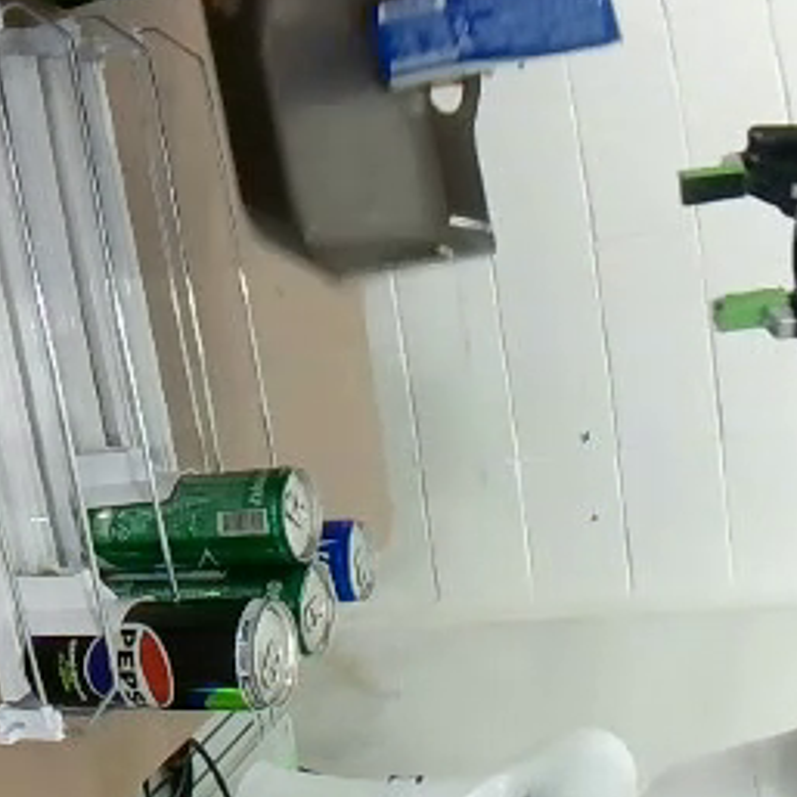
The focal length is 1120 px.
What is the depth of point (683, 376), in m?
1.861
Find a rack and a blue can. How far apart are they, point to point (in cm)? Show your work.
Rack: pixel (41, 286), depth ≈ 61.6 cm
Blue can: pixel (345, 541), depth ≈ 66.8 cm
Offset across the image ≈ 22.5 cm
Depth offset = 66.8 − 61.6 = 5.2 cm
Total distance = √(offset across the image² + depth offset²) = √(22.5² + 5.2²) = 23.1 cm
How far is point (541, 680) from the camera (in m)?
2.064
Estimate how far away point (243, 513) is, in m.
0.582
